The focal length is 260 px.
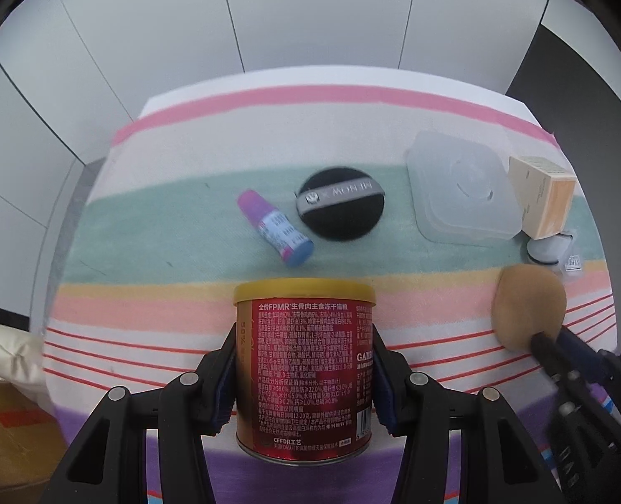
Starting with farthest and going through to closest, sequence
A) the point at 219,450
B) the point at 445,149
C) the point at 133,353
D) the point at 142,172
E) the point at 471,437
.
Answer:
1. the point at 142,172
2. the point at 445,149
3. the point at 133,353
4. the point at 219,450
5. the point at 471,437

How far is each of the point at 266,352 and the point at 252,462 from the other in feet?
0.33

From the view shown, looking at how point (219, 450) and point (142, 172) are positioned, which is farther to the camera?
point (142, 172)

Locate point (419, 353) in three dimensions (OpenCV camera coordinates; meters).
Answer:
(0.065, 0.059, 0.135)

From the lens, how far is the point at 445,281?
0.15m

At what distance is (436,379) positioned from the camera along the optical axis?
0.420ft

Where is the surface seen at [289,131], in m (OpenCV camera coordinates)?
(-0.017, -0.101, 0.198)

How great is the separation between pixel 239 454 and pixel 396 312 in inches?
5.09

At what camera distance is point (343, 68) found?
0.24 metres

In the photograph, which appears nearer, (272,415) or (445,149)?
(272,415)

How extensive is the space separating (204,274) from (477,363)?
7.38 inches

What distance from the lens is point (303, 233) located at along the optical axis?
163 mm

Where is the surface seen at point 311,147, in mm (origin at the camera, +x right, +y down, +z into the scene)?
(1, -82, 190)

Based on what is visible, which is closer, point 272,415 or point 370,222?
point 272,415

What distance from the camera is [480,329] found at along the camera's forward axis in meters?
0.14

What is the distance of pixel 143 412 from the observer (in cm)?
5.8

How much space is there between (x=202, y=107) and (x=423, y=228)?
23.7 cm

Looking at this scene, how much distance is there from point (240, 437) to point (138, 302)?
0.407ft

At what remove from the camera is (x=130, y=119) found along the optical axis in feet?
2.29

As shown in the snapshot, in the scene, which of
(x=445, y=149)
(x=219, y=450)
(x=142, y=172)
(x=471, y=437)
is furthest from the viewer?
(x=142, y=172)

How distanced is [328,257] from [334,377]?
0.09m

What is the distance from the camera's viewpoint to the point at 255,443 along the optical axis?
2.71 inches

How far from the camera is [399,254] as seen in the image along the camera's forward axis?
0.16m
